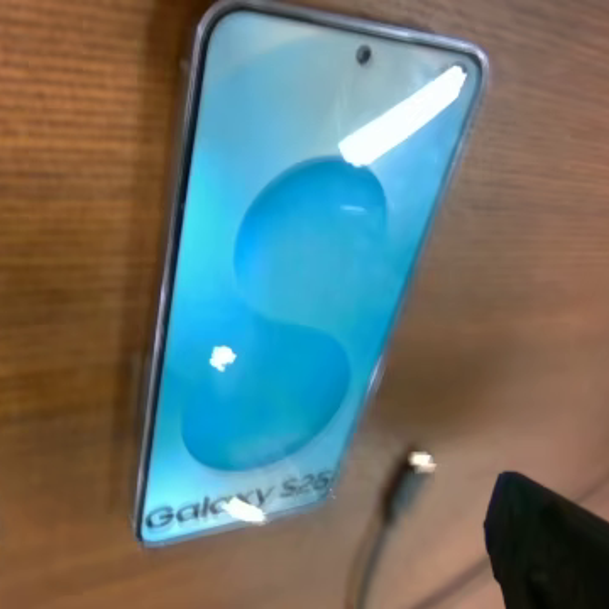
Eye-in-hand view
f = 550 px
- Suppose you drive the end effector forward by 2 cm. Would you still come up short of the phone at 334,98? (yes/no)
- Yes.
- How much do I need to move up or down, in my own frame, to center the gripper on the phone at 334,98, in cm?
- 6.1 cm up.
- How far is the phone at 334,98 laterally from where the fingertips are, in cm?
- 1.9 cm to the right.
